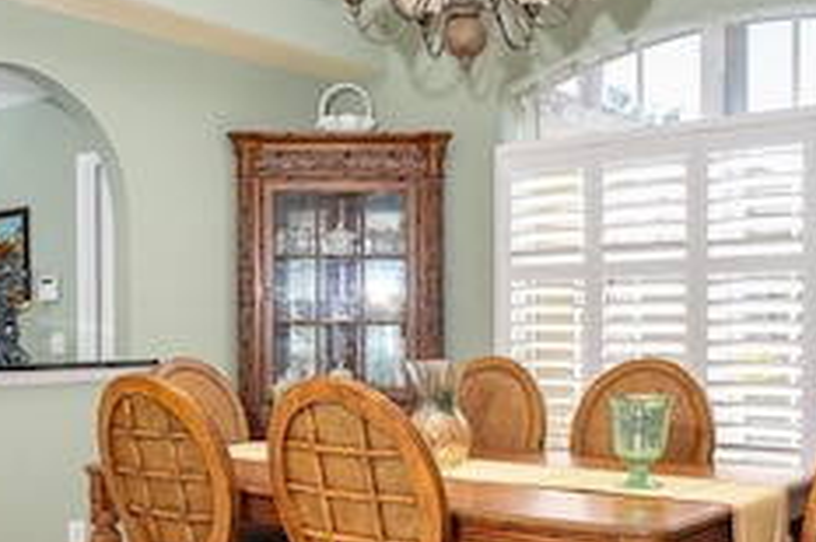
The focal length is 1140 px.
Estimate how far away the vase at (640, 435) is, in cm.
275.0
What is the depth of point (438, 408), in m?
3.221
